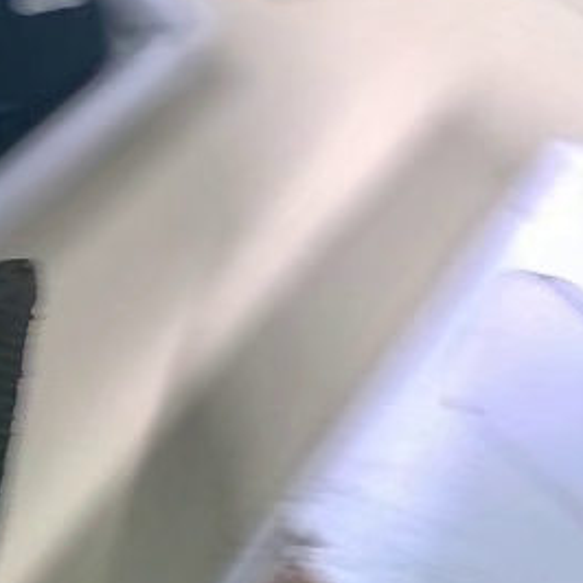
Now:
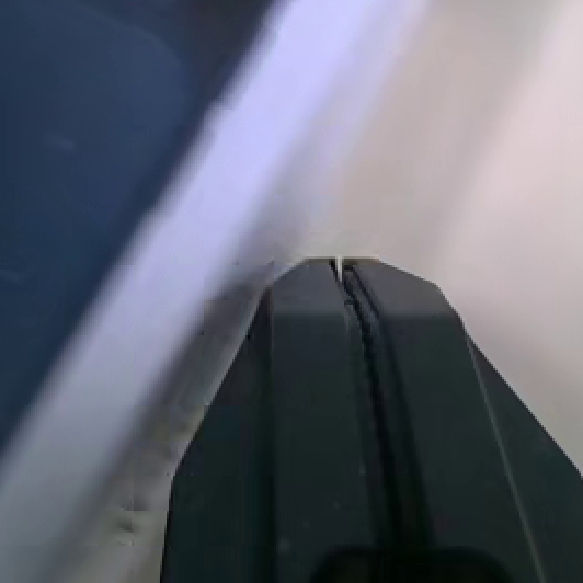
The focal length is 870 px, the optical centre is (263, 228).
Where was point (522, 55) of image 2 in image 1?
[269, 176]
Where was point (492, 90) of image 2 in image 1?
[234, 198]
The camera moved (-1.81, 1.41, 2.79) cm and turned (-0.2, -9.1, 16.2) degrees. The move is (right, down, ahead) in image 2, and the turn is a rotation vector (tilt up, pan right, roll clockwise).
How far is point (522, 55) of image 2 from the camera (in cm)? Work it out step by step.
In image 1: (269, 176)
Lens distortion: small
With the camera's turn undone = (269, 176) rotated by (0.2, 9.1, -16.2) degrees = (391, 153)
Parallax in x = 391 - 522 = -131 px
Pixels from centre = 391 - 263 = 128 px
Depth = (focal length * move right - pixels from centre * move ahead) / parallax = (870 * (-1.81) - 128 * 2.79) / (-131) = (-1574.7 - 357.12) / (-131) = -1931.82 / (-131) = 14.7 cm
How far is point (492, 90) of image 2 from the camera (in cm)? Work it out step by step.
In image 1: (234, 198)
Lens distortion: small
With the camera's turn undone = (234, 198) rotated by (0.2, 9.1, -16.2) degrees = (363, 185)
Parallax in x = 363 - 492 = -129 px
Pixels from centre = 363 - 263 = 100 px
Depth = (focal length * move right - pixels from centre * move ahead) / parallax = (870 * (-1.81) - 100 * 2.79) / (-129) = (-1574.7 - 279) / (-129) = -1853.7 / (-129) = 14.4 cm
